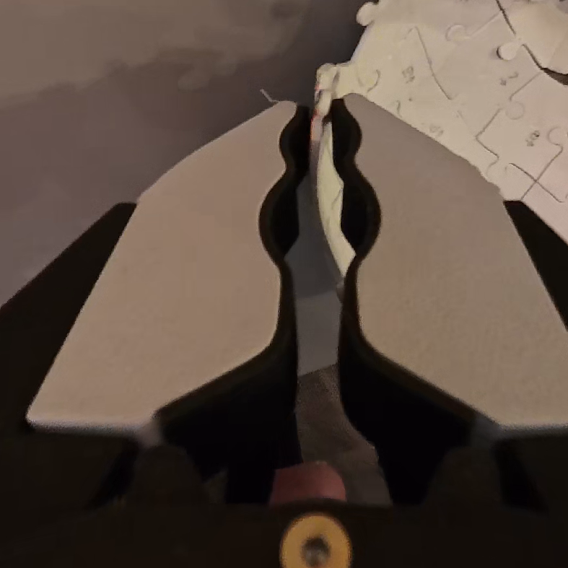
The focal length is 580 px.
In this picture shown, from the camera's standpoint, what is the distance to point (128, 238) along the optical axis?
89mm

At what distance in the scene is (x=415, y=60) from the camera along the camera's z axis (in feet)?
0.494

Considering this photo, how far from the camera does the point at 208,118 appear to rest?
0.166m

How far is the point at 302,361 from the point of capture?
0.815ft

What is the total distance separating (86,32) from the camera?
144 millimetres

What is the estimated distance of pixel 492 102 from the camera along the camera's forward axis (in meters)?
0.165

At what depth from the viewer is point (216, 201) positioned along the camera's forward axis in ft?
0.311
